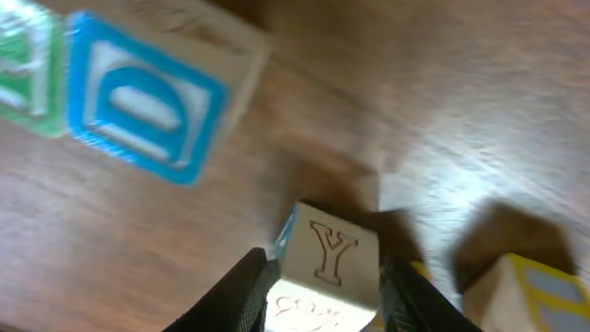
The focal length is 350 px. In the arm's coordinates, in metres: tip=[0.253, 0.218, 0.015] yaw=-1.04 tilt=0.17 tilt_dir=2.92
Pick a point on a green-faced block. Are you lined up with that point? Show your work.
Green-faced block: at (23, 27)
Going straight down, the gripper lands at: (323, 260)
Error right in the picture ≈ -0.054 m
Error up in the picture ≈ 0.063 m
Picture right, in the arm's axes = (cos(yaw), sin(yaw)) = (cos(-1.04), sin(-1.04)) = (0.506, -0.862)
Picture up, in the arm's axes = (-sin(yaw), cos(yaw)) = (0.862, 0.506)
Move = error right × picture right + error up × picture up = -0.054 × (0.506, -0.862) + 0.063 × (0.862, 0.506) = (0.027, 0.078) m
Goal = tip + move = (0.253, 0.218) + (0.027, 0.078) = (0.280, 0.296) m
Distance to move = √(0.027² + 0.078²) = 0.083 m
Lined up (within 0.02 m)? 0.083 ≥ 0.02, so no
